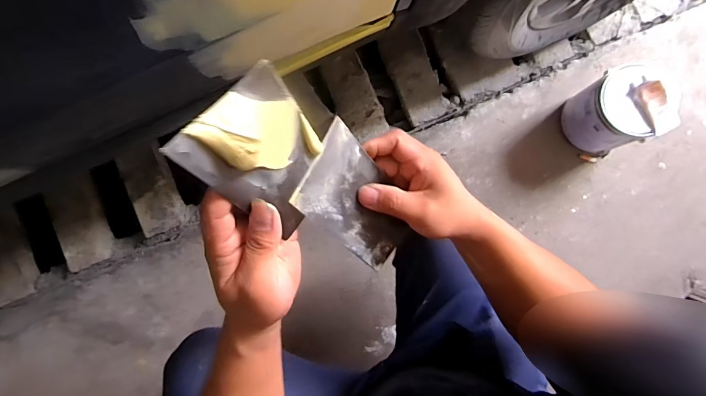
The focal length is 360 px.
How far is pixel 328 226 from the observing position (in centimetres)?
30.4

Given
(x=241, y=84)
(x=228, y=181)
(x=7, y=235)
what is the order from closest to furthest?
1. (x=241, y=84)
2. (x=228, y=181)
3. (x=7, y=235)

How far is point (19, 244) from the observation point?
0.953 metres

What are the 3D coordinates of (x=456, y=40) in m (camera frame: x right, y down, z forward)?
(0.273, -0.414, 0.958)

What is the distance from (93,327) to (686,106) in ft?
5.090

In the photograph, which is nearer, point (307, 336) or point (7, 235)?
point (307, 336)

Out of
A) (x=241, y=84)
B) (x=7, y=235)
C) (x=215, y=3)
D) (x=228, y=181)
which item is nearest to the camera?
(x=241, y=84)

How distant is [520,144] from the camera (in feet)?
2.925

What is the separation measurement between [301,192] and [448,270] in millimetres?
340

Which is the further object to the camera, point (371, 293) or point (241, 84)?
point (371, 293)

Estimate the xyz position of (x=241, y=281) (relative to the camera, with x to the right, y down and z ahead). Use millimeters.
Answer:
(-74, 56, 243)

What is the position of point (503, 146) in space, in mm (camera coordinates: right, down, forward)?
(366, -127, 890)

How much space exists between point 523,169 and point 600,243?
253 mm

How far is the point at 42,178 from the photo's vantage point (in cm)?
86.1

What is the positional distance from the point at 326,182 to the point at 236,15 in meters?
0.179

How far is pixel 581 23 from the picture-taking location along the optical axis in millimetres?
885

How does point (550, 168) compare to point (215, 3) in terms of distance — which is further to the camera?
point (550, 168)

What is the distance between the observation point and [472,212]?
1.048 feet

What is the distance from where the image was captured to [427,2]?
1.556ft

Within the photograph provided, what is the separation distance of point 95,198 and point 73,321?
0.973 feet

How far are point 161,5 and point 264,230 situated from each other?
20.1cm

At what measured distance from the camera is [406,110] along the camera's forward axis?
3.164 feet

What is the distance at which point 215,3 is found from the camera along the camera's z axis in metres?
0.308
